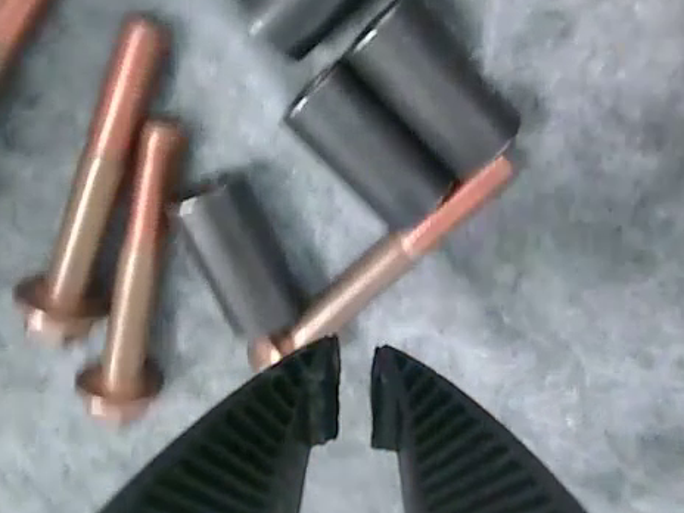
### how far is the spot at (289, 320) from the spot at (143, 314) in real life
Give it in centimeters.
~3.6 centimeters.

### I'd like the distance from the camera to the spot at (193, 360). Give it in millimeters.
~179 millimeters.

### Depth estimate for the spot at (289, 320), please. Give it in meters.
~0.159 meters.

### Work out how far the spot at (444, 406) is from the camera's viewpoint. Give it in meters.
~0.112 meters.

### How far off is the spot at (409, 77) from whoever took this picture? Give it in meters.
~0.129 meters.

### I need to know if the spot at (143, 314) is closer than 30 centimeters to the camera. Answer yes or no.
Yes.

